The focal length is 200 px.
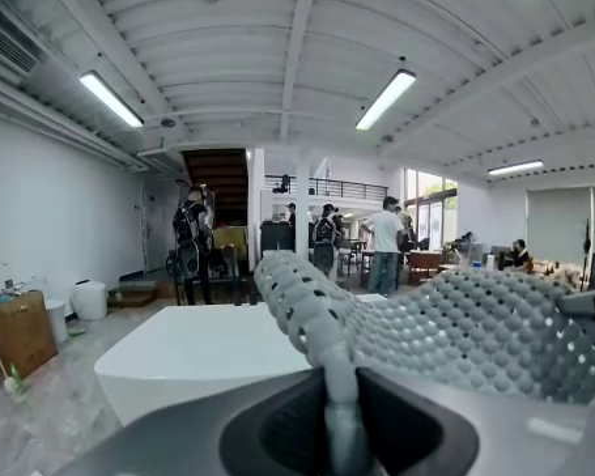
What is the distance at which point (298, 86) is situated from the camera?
2.197 m

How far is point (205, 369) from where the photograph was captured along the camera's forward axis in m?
0.526

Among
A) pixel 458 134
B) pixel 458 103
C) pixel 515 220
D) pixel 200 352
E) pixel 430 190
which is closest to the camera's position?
pixel 200 352

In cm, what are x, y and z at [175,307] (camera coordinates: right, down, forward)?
(-78.1, 41.0, 114.2)

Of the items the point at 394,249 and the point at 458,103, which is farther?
the point at 394,249

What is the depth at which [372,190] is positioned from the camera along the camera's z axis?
590.6 centimetres

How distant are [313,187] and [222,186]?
335.7 centimetres

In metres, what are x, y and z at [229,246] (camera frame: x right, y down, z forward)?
(-1.003, 0.111, 2.929)

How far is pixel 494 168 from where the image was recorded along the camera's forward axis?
107.92 inches

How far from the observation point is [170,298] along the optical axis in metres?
3.308

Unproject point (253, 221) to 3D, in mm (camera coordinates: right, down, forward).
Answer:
(-793, -296, 3595)

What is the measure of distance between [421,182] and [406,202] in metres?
0.783

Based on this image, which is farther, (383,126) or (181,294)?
(181,294)

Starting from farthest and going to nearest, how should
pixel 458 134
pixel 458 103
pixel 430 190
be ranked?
1. pixel 430 190
2. pixel 458 134
3. pixel 458 103

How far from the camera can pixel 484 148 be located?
250.9 centimetres

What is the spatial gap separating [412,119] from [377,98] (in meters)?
1.044

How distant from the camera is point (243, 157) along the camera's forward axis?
3.828 meters

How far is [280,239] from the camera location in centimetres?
349.7

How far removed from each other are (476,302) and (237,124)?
11.924 ft

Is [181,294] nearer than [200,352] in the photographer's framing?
No

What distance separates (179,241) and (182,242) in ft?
0.218

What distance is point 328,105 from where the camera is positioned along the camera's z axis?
2.521 metres

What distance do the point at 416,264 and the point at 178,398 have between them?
4106mm
